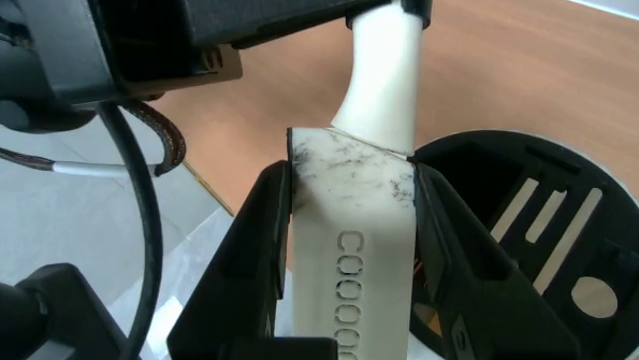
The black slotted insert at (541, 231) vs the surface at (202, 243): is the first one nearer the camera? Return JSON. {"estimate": true}
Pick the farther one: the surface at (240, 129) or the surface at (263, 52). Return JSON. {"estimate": "surface at (263, 52)"}
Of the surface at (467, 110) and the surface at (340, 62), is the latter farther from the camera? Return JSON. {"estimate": true}
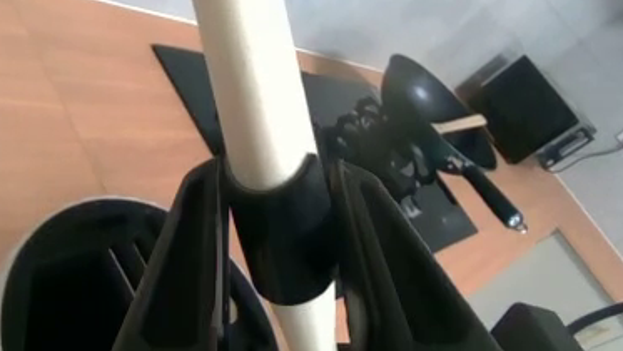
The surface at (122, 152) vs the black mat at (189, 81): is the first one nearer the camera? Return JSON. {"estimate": true}
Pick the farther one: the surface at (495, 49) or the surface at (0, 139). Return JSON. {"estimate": "surface at (495, 49)"}
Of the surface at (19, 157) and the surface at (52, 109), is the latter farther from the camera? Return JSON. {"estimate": true}
